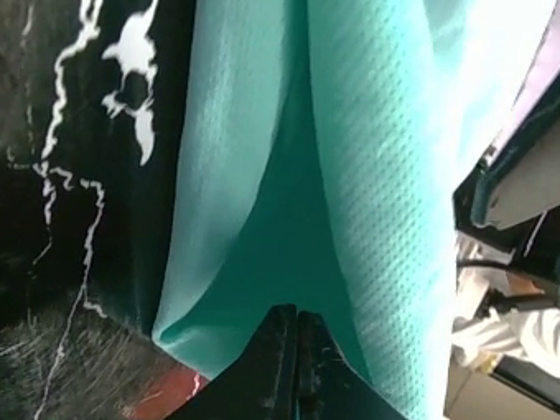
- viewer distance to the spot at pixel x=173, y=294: 13 centimeters.
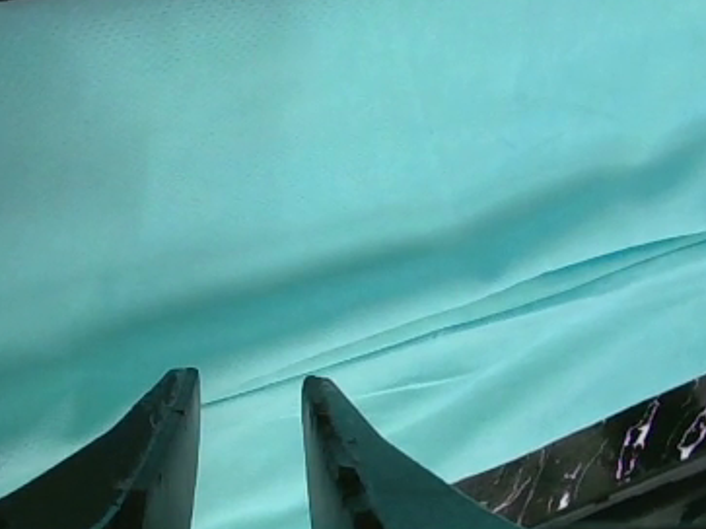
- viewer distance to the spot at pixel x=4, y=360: 18 centimeters.
